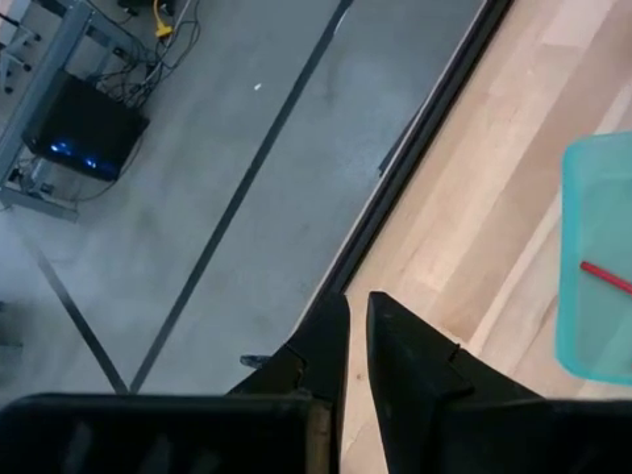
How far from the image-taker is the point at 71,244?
2.781 meters

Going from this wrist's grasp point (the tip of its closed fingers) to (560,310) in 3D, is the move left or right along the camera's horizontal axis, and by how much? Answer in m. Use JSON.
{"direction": "right", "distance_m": 0.200}

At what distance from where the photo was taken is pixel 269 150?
1.956 m

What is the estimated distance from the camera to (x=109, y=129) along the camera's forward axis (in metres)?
2.502

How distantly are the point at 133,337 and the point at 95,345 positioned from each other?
335 millimetres

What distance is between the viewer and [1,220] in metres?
3.555

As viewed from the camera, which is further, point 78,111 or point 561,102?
point 78,111

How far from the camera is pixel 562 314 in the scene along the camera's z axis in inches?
14.29

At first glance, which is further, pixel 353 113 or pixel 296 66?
pixel 296 66

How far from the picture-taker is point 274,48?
7.098 feet

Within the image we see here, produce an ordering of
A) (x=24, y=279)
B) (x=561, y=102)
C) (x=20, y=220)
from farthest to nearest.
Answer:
(x=20, y=220) → (x=24, y=279) → (x=561, y=102)

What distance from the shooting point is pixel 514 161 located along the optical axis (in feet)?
1.437

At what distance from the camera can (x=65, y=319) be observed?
254.1cm

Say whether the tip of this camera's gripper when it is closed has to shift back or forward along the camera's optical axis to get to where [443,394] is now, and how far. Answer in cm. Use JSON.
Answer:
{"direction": "back", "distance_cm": 4.9}

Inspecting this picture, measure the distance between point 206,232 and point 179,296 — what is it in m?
0.326

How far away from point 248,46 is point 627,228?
2272mm

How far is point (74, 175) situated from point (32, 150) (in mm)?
555

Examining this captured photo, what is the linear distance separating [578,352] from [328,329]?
0.356m

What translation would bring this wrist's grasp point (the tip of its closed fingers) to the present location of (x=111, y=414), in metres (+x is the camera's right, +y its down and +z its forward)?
(-0.028, -0.006, -0.075)

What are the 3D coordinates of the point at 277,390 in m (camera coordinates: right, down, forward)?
(-0.006, 0.022, 0.060)

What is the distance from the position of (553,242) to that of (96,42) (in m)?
2.886

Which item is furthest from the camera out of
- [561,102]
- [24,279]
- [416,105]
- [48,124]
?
[24,279]

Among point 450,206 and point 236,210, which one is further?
point 236,210

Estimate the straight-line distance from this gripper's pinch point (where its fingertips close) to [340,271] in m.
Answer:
0.405

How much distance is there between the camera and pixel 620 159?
1.162ft

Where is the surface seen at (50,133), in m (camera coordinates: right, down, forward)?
(-1.446, -0.563, 2.318)

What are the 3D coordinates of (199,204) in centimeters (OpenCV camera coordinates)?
(-57.8, -16.0, 212.2)
